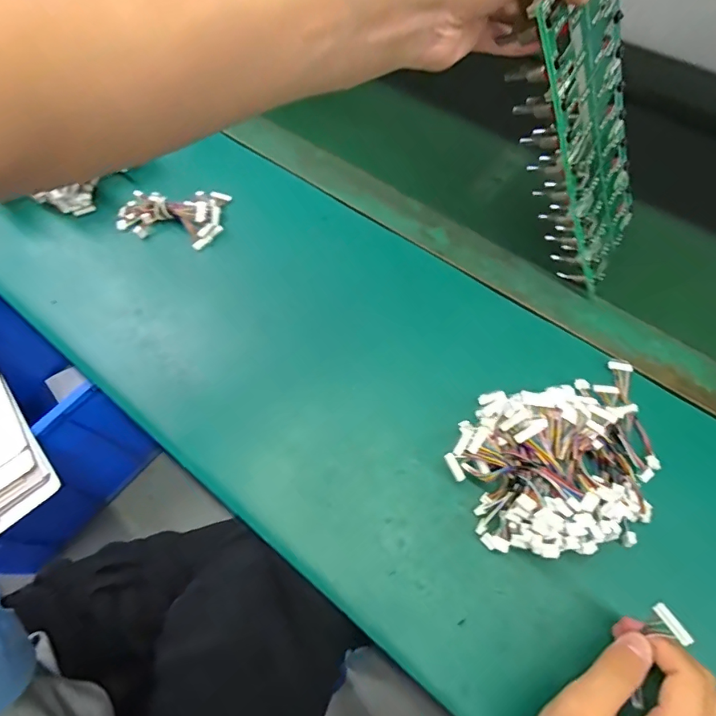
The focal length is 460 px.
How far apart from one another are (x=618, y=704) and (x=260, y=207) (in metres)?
0.517

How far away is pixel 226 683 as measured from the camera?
0.398 meters

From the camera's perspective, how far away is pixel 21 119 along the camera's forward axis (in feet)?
0.676

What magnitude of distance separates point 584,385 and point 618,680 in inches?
8.21

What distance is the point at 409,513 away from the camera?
1.198 ft

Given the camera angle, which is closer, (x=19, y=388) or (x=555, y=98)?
(x=555, y=98)

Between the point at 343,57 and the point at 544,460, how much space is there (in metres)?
0.289

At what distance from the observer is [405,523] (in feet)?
1.188

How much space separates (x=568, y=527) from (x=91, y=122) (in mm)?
363

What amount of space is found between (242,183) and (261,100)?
12.27 inches

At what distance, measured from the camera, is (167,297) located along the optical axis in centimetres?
47.2

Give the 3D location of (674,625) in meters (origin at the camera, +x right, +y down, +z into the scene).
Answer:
(0.181, 0.153, 0.261)

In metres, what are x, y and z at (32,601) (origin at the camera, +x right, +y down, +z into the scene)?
(-0.330, 0.247, 0.463)

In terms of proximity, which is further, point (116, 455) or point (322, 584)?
point (116, 455)

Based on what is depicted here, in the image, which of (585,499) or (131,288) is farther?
(131,288)

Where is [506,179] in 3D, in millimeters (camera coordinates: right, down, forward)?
(169, -203, 519)

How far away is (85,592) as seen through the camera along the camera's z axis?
1.511 feet

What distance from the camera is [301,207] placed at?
513 millimetres

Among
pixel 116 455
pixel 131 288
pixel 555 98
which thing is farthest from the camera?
pixel 116 455

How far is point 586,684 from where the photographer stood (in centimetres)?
27.0

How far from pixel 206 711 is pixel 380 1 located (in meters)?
0.522

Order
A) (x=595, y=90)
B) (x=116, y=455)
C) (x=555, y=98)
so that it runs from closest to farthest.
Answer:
(x=555, y=98)
(x=595, y=90)
(x=116, y=455)

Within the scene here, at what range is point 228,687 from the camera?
1.306ft
